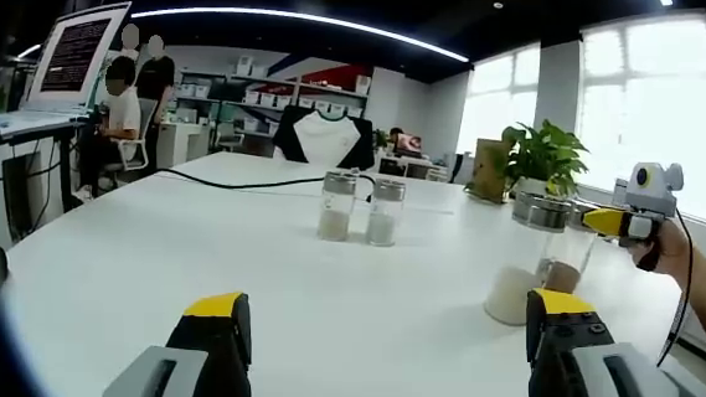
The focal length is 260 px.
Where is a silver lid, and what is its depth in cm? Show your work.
Position in the image: (386, 189)
Edge pixels: (374, 187), (403, 192)
Apparent span = √((403 - 374)² + (192 - 187)²) = 29 px
Actual span ≈ 4.1 cm
Depth = focal length × actual span / apparent span = 260 × 4.1 / 29 = 36.8 cm
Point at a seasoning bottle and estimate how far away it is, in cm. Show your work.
Position in the image: (339, 186)
Edge pixels: (322, 204), (352, 208)
Apparent span = √((352 - 322)² + (208 - 204)²) = 30 px
Actual span ≈ 4.2 cm
Depth = focal length × actual span / apparent span = 260 × 4.2 / 30 = 36.4 cm
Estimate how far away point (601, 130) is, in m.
1.884
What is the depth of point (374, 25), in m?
3.514
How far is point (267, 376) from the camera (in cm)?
10.7
